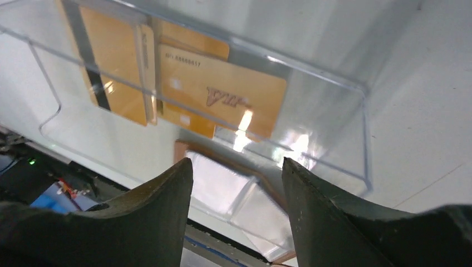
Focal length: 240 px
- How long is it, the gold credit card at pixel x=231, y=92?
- About 0.089m
